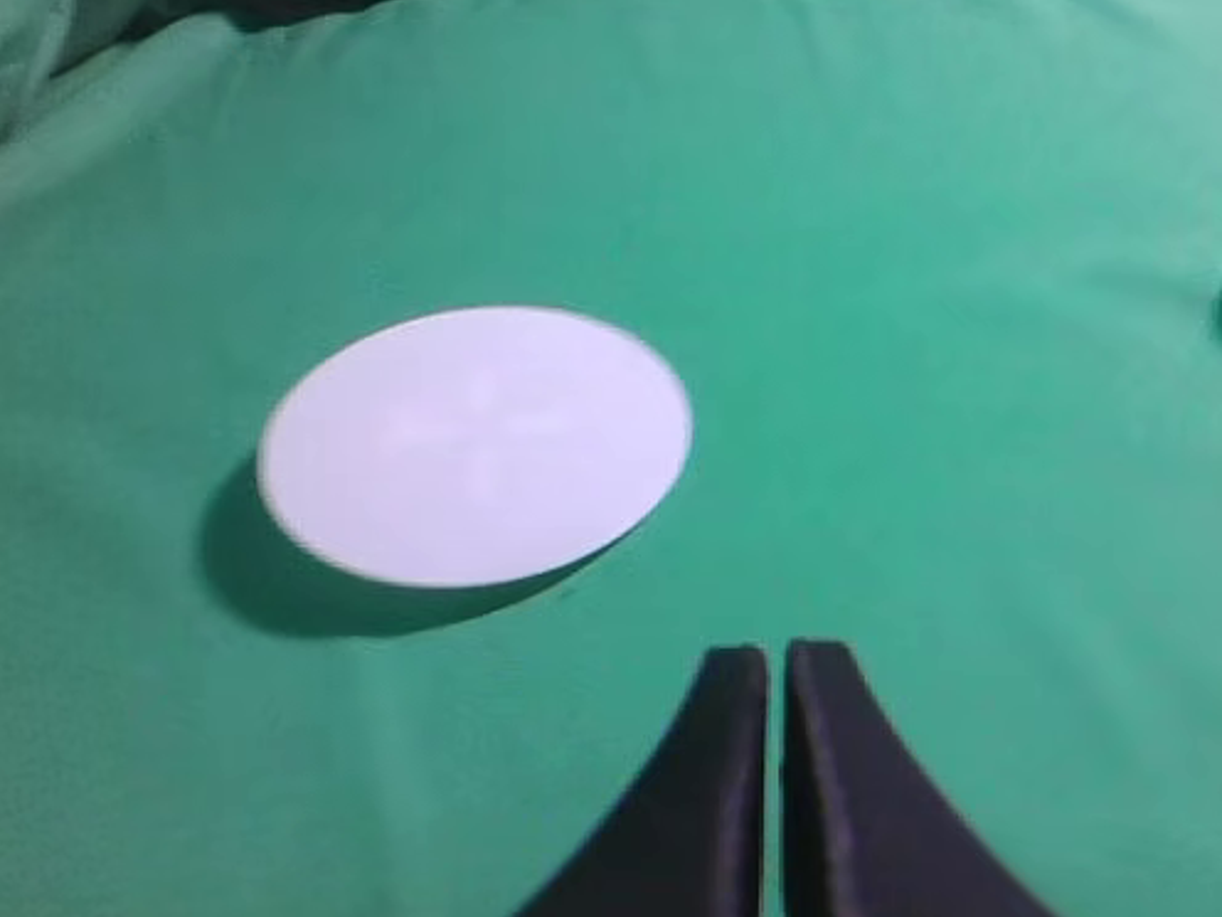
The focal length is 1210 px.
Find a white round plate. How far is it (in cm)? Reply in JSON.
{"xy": [471, 447], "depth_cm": 34.7}
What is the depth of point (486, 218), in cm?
46.9
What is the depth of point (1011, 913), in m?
0.074
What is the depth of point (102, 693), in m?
0.299
